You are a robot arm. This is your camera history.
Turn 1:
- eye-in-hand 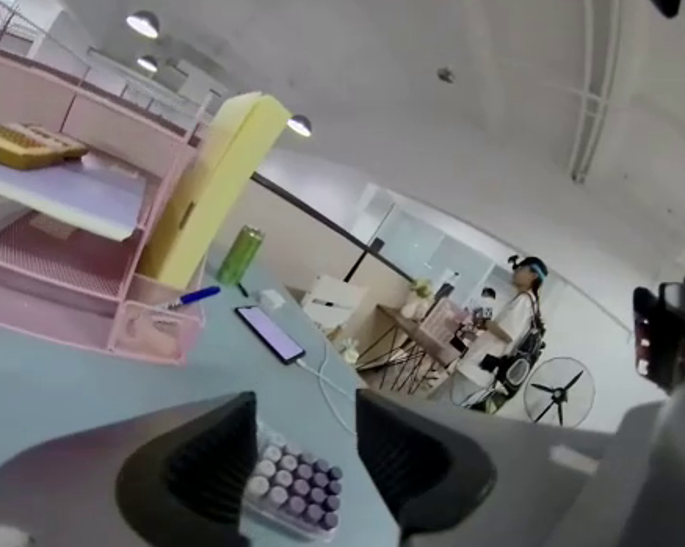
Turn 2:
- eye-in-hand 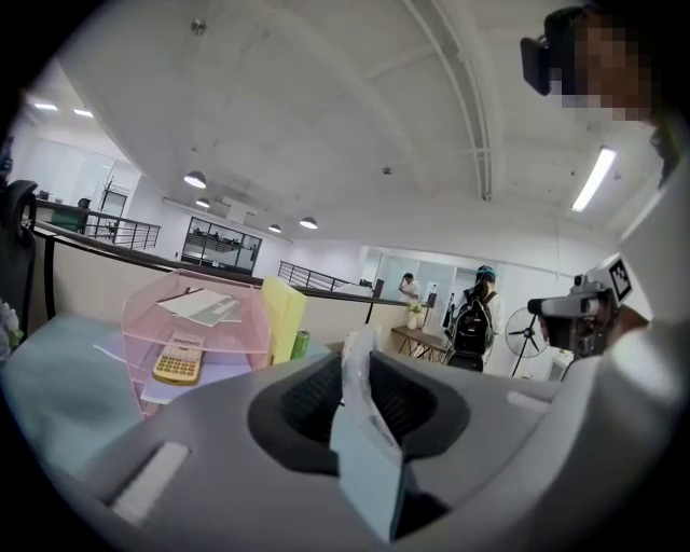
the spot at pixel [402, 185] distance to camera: 3.6 m
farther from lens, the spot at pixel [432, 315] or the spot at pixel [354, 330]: the spot at pixel [432, 315]
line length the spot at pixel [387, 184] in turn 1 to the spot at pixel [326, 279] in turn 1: 3.7 m
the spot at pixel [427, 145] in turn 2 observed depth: 2.2 m
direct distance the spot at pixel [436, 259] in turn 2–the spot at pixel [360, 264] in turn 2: 2.2 m
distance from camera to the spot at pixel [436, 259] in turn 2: 4.3 m
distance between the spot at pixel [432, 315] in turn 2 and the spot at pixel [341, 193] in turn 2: 4.1 m
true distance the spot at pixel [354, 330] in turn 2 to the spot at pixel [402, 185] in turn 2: 3.7 m
